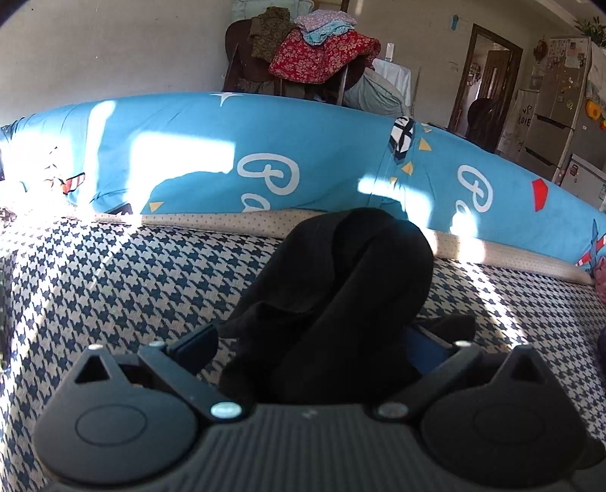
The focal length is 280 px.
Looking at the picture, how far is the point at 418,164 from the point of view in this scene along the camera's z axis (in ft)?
1.177

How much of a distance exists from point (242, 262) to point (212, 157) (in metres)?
0.145

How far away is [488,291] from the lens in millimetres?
346

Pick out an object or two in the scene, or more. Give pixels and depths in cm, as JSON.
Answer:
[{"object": "houndstooth bed", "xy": [114, 288], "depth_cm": 25.2}]

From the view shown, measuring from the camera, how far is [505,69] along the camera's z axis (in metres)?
2.565

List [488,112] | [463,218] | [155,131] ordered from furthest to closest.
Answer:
1. [488,112]
2. [463,218]
3. [155,131]

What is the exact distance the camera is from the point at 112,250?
0.955 ft

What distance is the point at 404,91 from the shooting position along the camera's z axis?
1337 mm

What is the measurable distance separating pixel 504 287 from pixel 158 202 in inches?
20.43

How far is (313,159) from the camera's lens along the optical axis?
0.348 metres

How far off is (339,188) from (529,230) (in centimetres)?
36.7

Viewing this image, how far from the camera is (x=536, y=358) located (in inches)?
2.73

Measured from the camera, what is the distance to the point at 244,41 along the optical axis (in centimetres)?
94.1

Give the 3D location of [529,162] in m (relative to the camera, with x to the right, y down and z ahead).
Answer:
(2.014, -0.907, 1.882)

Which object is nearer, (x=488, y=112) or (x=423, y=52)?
(x=488, y=112)

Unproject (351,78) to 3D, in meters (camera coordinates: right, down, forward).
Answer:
(0.183, -0.803, 1.041)

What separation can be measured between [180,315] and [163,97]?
30.4 centimetres

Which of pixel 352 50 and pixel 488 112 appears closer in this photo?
pixel 352 50
